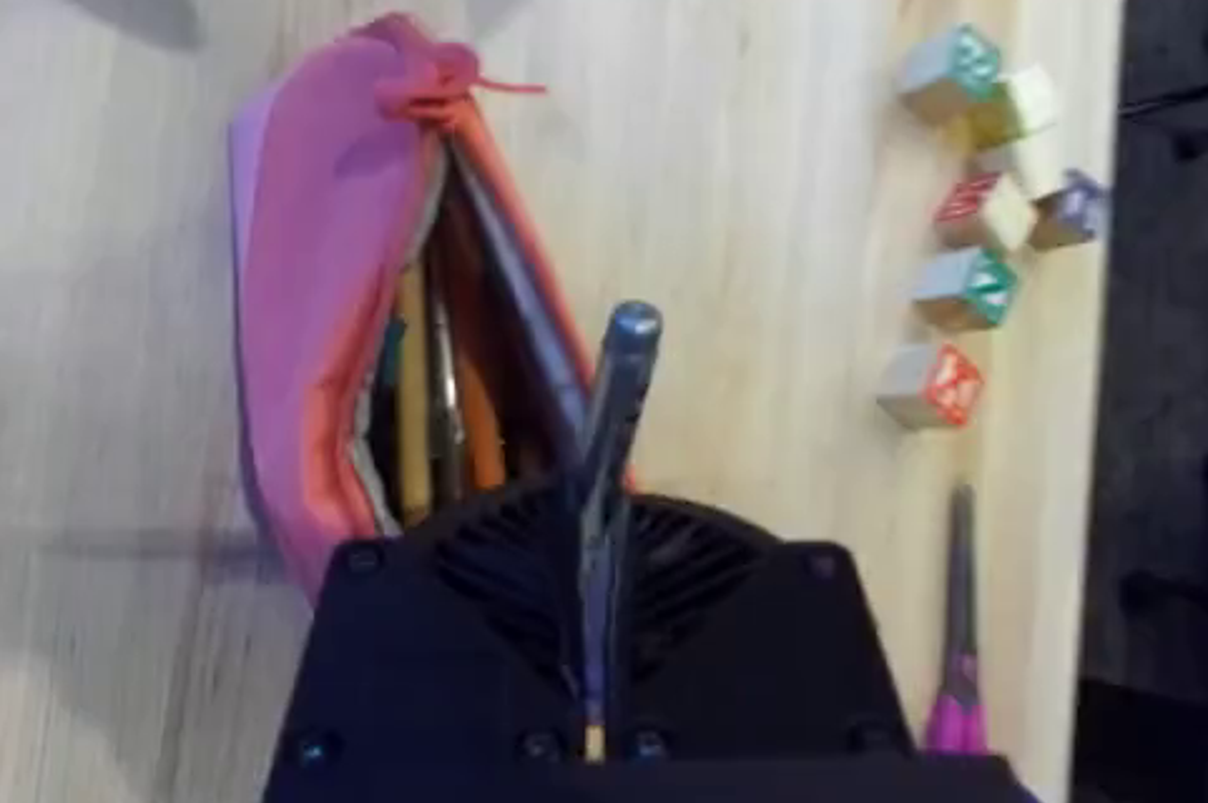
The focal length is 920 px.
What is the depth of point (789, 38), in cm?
41.8
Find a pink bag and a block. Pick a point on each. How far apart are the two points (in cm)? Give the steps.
Pink bag: pixel (342, 136), depth ≈ 26.1 cm
Block: pixel (930, 392), depth ≈ 41.2 cm
Difference in the image plane ≈ 23.3 cm
Depth difference = 41.2 - 26.1 = 15.1 cm
Distance = √(difference in the image plane² + depth difference²) = √(23.3² + 15.1²) = 27.8 cm
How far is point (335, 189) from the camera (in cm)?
26.1
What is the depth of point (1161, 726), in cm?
120.7
